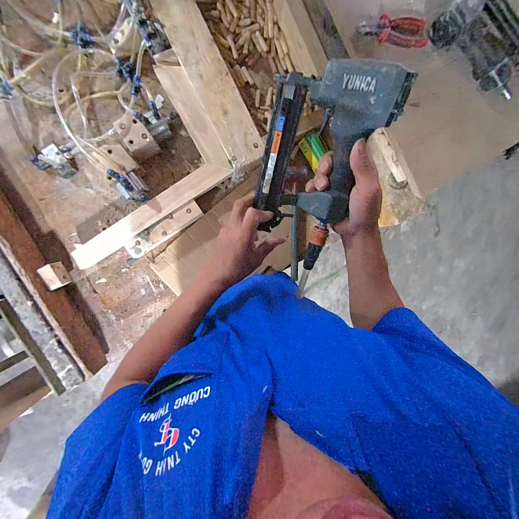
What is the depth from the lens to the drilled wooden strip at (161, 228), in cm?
59.7
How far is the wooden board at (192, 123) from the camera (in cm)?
58.7
